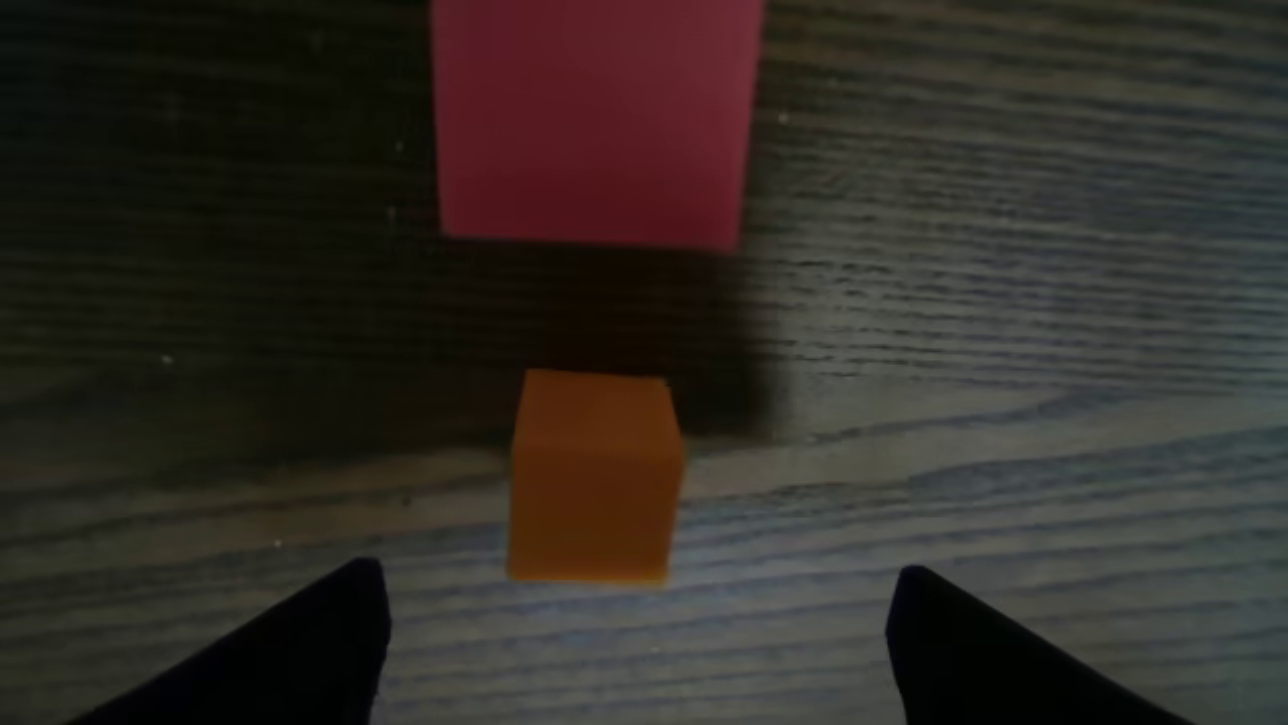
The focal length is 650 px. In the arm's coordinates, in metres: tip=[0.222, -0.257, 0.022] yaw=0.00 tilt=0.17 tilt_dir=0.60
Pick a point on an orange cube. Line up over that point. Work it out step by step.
Orange cube: at (596, 431)
Where the gripper would land: (628, 578)
Offset right in the picture ≈ -0.004 m
Offset up in the picture ≈ 0.023 m
Picture right, in the arm's axes = (cos(yaw), sin(yaw)) = (cos(0.00), sin(0.00)) = (1.000, 0.000)
Picture up, in the arm's axes = (-sin(yaw), cos(yaw)) = (0.000, 1.000)
Move = offset right · picture right + offset up · picture up = -0.004 · (1.000, 0.000) + 0.023 · (0.000, 1.000) = (-0.004, 0.023) m
Goal = tip + move = (0.222, -0.257) + (-0.004, 0.023) = (0.218, -0.234) m
Distance to move = √((-0.004)² + 0.023²) = 0.023 m
Already lined up (within 0.02 m)? 0.023 ≥ 0.02, so no
